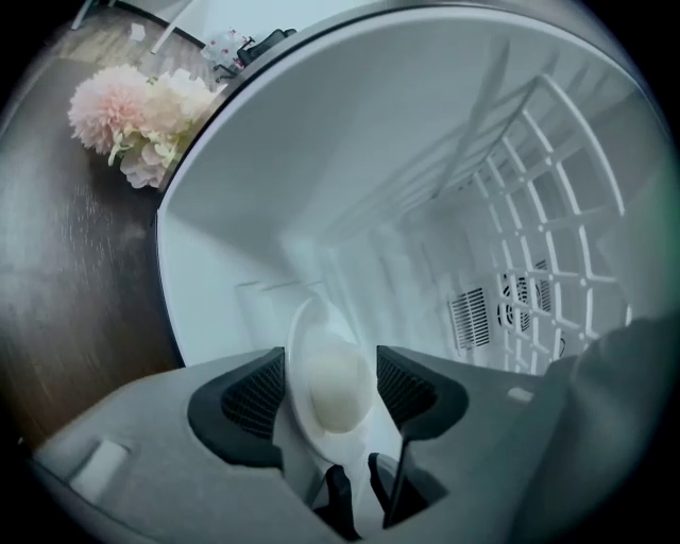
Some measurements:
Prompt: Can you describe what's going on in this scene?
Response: A gripper with black pads holds a pale spoon-shaped item carrying a rounded, egg-like object. It is in front of a white, box-like interior with a wire rack and dark vent-like slots. A bunch of artificial-looking flowers sits on a dark brown surface to the left.

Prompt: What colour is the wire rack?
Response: White

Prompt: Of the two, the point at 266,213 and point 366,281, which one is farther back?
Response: point 366,281

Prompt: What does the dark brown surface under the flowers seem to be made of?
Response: Wood or a wood-look material

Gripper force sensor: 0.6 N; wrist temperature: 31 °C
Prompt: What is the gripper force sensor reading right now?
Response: 0.6 N

